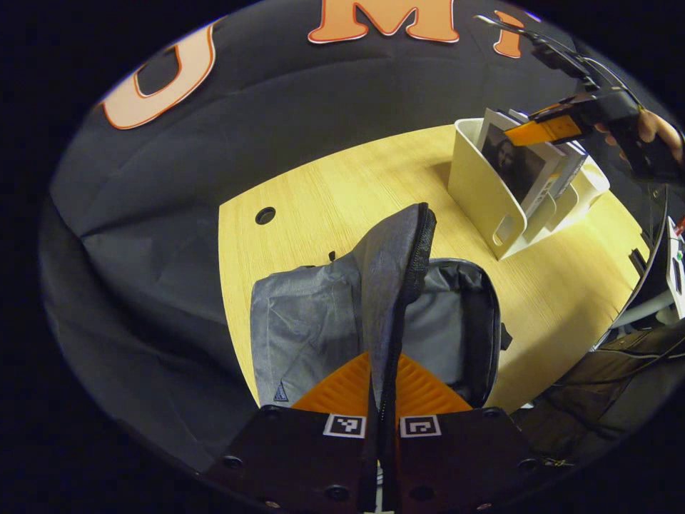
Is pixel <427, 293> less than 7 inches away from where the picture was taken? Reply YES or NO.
NO.

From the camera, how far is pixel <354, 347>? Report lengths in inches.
Roughly 12.3 inches.

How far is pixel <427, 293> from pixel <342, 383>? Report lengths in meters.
Roughly 0.271 meters.

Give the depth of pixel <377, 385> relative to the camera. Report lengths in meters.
Roughly 0.091 meters.

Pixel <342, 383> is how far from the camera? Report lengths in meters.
Roughly 0.097 meters.

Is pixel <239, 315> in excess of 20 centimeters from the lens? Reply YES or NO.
YES.

